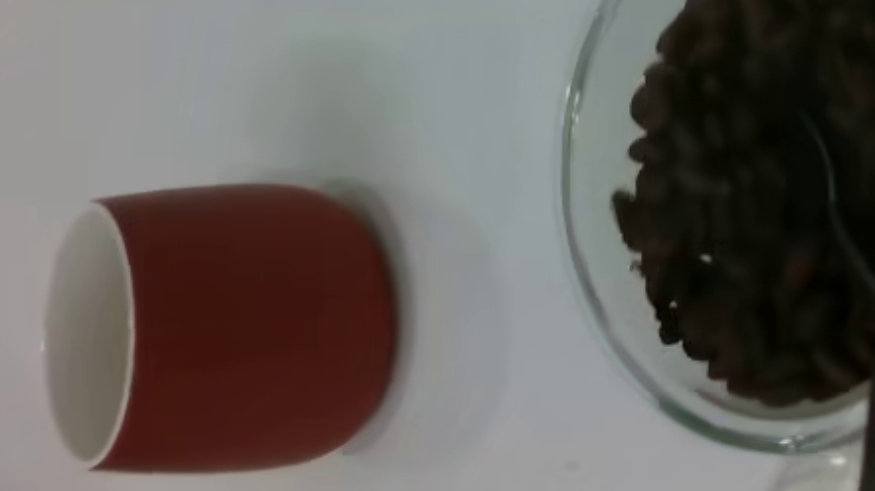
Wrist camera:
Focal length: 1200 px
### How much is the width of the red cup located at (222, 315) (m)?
0.110 metres.

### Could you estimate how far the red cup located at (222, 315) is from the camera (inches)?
13.6 inches.

